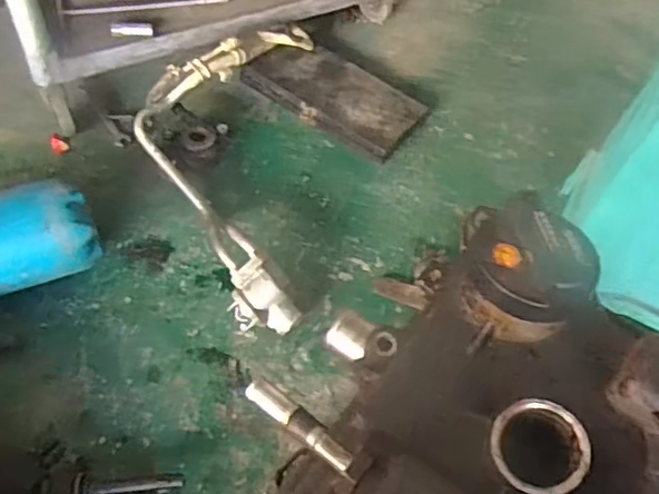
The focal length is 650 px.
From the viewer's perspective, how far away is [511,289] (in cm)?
26.1

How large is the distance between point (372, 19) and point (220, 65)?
1.242ft

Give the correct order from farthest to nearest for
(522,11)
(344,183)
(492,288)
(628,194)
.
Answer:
(522,11), (344,183), (628,194), (492,288)

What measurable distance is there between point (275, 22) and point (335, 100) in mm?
173

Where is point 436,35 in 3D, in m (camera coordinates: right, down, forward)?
(0.214, -0.423, 1.309)

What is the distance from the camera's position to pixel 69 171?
1053 mm

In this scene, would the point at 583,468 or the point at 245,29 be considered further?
the point at 245,29

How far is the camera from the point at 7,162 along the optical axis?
3.515 ft

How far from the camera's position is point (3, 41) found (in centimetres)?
119.5

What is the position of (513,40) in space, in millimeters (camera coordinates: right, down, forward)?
(370, -414, 1316)

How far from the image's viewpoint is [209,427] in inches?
32.57

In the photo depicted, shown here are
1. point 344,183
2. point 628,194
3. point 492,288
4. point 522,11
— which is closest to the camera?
point 492,288

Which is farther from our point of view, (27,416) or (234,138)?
(234,138)

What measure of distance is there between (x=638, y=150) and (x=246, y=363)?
55.0 cm

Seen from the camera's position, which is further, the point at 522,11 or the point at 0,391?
the point at 522,11

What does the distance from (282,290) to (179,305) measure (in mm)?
155

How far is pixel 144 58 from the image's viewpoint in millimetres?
1061

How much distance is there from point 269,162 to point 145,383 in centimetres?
42.6

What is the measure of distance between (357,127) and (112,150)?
0.41m

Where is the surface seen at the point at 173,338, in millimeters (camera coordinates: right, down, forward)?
(-217, 128, 895)

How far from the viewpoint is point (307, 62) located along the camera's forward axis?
118.6 cm

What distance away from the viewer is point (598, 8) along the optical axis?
4.669 ft

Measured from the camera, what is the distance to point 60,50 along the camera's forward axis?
1022 millimetres
